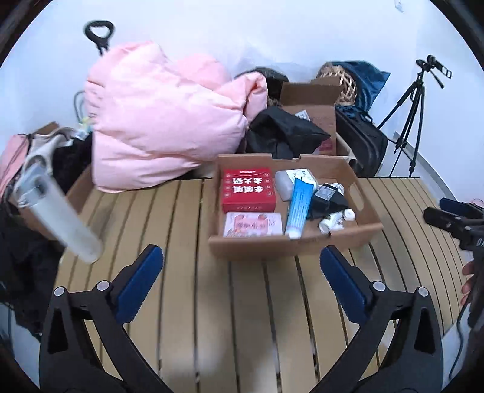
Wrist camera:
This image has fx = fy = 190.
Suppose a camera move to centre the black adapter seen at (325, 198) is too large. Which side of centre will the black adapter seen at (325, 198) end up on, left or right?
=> Left.
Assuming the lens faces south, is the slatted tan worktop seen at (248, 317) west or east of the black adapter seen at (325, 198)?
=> East.
